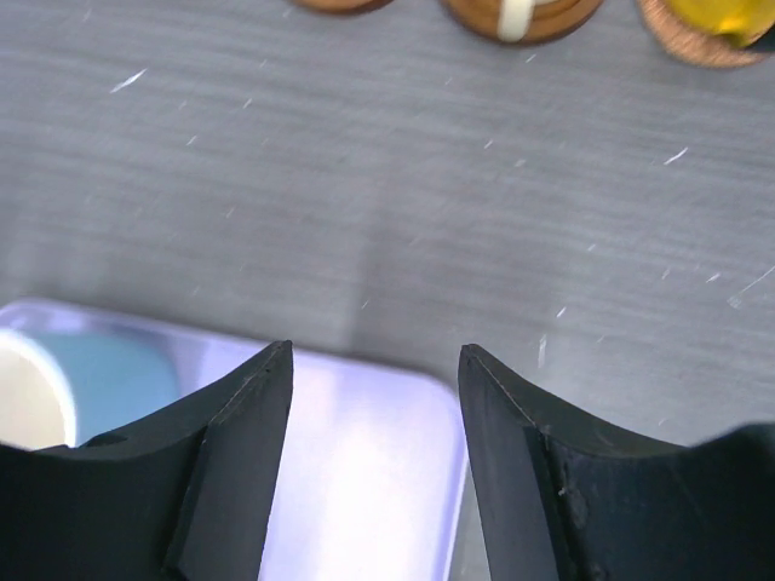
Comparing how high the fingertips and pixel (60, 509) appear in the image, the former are higher.
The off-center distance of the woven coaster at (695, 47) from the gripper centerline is 18 cm right.
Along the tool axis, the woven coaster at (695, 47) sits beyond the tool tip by 20 cm.
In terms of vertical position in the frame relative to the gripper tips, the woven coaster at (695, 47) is further up.
